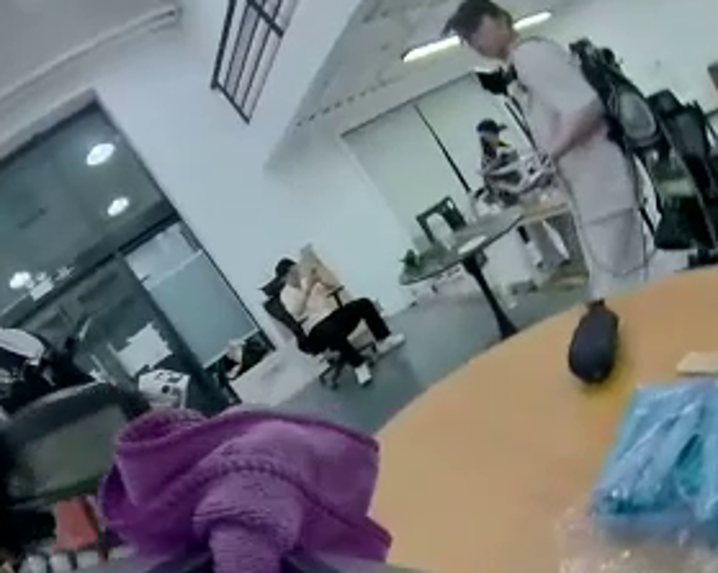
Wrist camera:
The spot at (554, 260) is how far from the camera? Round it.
3.65m

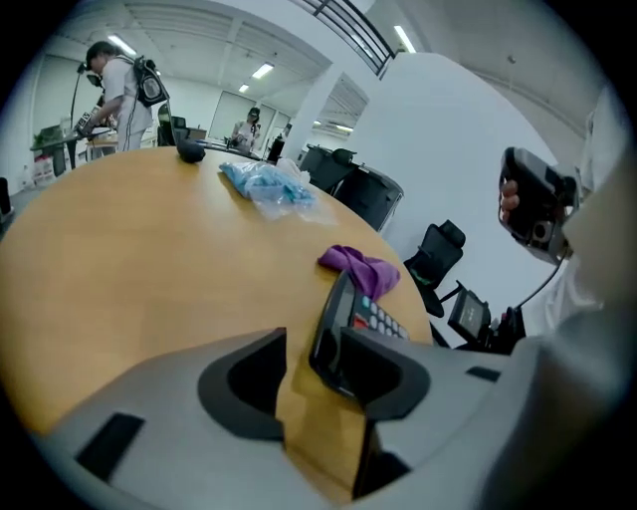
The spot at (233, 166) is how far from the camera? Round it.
0.32m

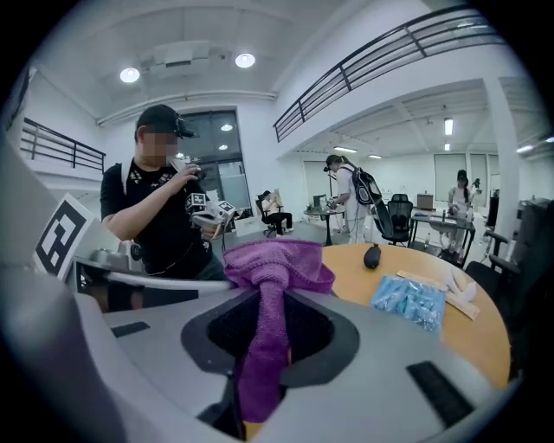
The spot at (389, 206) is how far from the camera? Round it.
2.10m

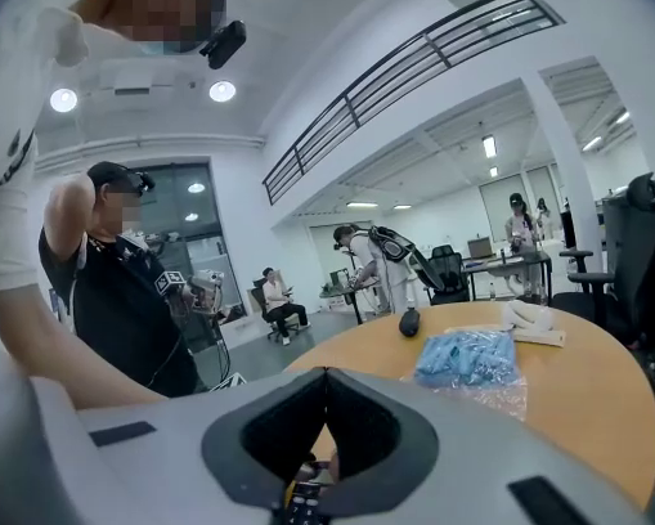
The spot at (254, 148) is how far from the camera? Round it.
4.80m

